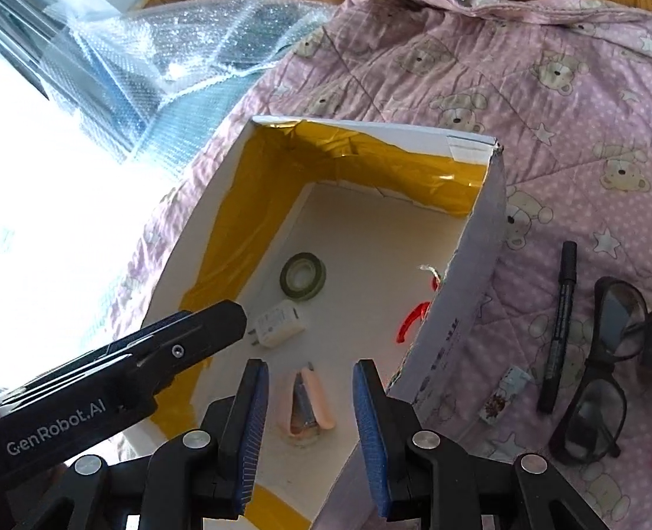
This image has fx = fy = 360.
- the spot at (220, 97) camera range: 62.8 centimeters
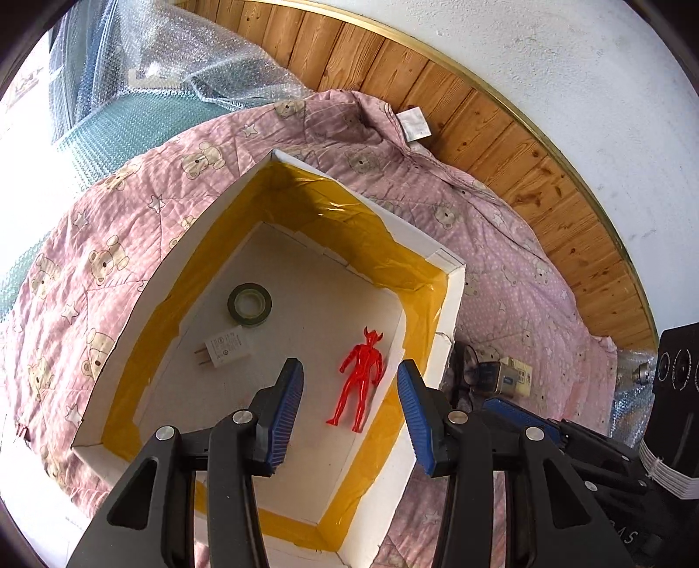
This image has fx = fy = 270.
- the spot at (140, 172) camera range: 24.9 centimeters
